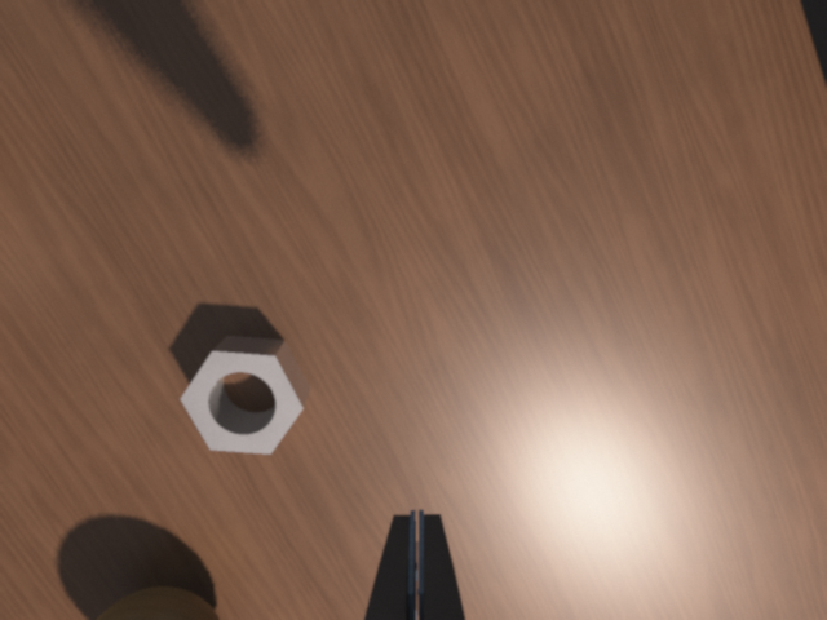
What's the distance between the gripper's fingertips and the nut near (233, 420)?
Roughly 129 mm.
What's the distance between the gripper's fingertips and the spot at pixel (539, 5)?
Roughly 181 mm.
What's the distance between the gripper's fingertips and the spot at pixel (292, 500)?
Roughly 143 mm.
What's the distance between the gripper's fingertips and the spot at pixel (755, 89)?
Roughly 202 mm.
